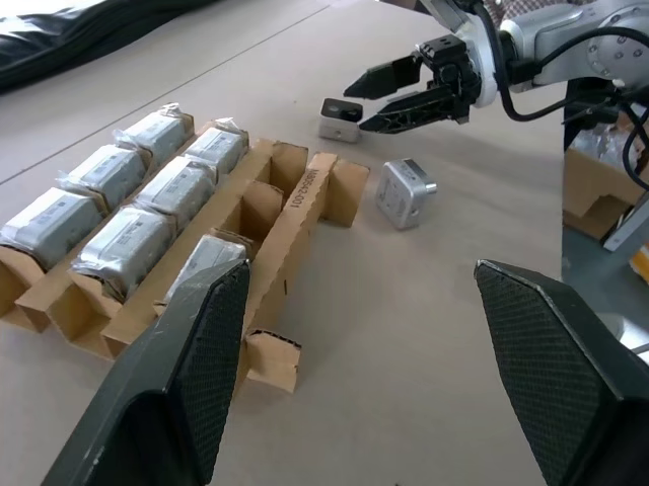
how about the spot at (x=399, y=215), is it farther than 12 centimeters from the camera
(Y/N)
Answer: Y
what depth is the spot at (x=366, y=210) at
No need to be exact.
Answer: The depth is 31 centimeters.
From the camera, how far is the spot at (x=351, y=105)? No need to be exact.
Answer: Approximately 37 centimeters.
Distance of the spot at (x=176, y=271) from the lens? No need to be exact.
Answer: 20 centimeters or so.
